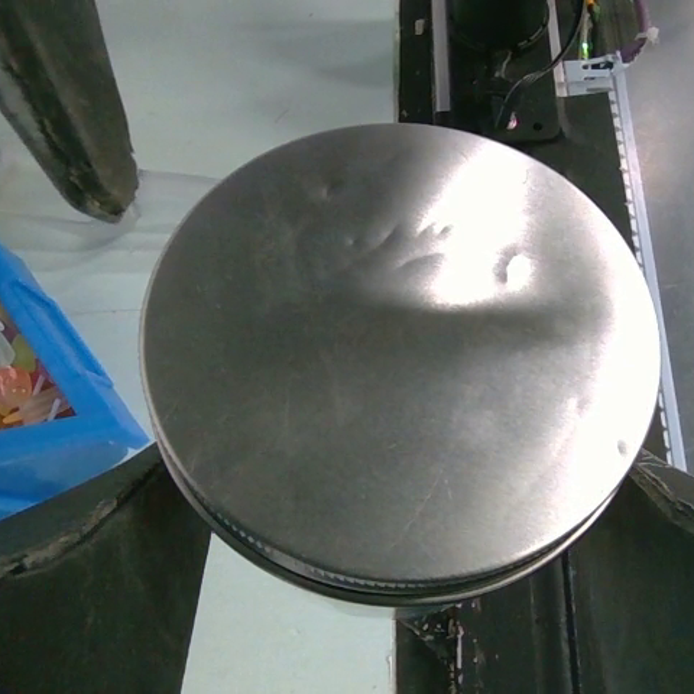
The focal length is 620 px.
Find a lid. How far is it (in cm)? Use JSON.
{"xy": [401, 331], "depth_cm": 9.6}
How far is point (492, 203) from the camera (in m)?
0.108
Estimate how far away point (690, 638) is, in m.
0.078
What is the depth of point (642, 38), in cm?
42.7
